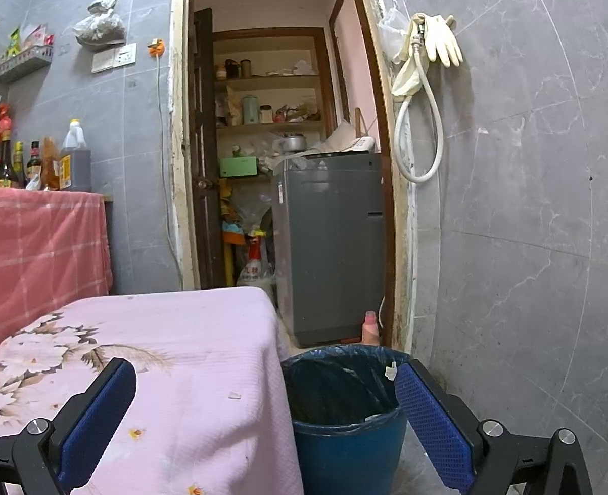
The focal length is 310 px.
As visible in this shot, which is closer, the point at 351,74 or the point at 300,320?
the point at 300,320

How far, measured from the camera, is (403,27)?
803 millimetres

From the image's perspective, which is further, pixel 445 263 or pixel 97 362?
pixel 445 263

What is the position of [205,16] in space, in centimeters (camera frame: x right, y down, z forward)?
(-55.8, -150.7, 152.2)

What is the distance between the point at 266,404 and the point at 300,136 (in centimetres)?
209.8

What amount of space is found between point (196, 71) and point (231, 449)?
1912 mm

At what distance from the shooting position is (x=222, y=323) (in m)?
0.43

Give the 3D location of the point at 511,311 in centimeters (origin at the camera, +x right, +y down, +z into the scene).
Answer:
(51.8, 14.2, 62.9)

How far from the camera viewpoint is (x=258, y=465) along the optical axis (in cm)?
23.9

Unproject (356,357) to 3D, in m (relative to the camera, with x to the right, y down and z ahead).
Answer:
(0.106, 0.213, 0.579)

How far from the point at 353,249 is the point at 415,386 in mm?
1281

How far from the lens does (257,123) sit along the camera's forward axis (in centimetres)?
208.4

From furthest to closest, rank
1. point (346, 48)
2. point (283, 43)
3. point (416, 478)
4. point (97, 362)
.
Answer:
point (283, 43)
point (346, 48)
point (416, 478)
point (97, 362)

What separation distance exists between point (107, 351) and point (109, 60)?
98.7 centimetres

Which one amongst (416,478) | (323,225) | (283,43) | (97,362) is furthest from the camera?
(283,43)

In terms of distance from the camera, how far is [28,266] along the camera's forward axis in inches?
16.37

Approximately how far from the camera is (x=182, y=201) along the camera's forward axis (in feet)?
2.91

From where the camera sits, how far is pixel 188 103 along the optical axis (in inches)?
35.39

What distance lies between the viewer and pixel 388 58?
87.3 centimetres

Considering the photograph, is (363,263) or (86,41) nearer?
(86,41)

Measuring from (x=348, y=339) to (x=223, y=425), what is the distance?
4.087 ft

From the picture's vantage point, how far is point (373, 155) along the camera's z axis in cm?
134.4

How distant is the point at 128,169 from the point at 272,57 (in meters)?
1.81
